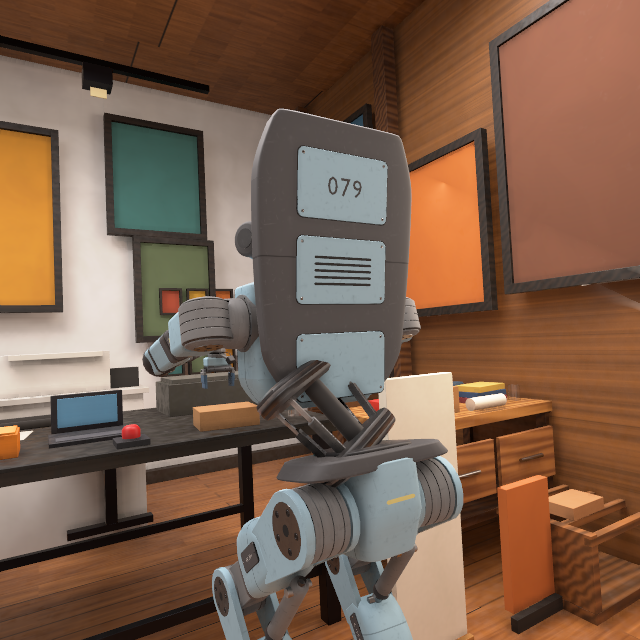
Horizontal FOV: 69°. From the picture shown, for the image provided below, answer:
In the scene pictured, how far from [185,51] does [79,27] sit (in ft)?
2.31

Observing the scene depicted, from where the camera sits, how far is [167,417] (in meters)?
2.04

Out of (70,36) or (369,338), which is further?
(70,36)

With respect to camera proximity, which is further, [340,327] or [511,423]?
[511,423]

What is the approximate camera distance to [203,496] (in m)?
3.35

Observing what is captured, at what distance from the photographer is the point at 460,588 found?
5.282ft

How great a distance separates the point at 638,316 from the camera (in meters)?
2.02

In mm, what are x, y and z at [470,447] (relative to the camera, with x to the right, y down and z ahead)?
(654, 554, 2033)

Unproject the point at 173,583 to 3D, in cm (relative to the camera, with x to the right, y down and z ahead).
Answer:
(-67.3, 121.1, 215.0)

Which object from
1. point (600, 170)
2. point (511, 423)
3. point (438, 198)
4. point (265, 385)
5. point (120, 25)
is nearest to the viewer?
point (265, 385)

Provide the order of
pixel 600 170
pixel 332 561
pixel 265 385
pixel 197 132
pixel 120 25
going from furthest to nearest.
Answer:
pixel 197 132, pixel 120 25, pixel 600 170, pixel 332 561, pixel 265 385

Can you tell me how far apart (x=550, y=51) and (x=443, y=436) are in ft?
6.22

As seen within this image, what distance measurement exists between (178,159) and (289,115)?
3275 millimetres

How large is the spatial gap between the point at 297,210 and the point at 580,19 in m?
1.95

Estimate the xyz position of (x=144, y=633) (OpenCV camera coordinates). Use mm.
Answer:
(-553, 988, 1474)

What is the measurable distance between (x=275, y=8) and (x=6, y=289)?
265.2cm

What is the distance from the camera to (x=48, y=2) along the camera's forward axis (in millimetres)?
2938

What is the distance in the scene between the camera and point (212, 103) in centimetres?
424.6

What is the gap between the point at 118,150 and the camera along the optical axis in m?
3.70

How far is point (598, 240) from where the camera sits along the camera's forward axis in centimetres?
204.1

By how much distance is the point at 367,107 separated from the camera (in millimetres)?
3439

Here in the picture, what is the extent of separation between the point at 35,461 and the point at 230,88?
361.1 cm
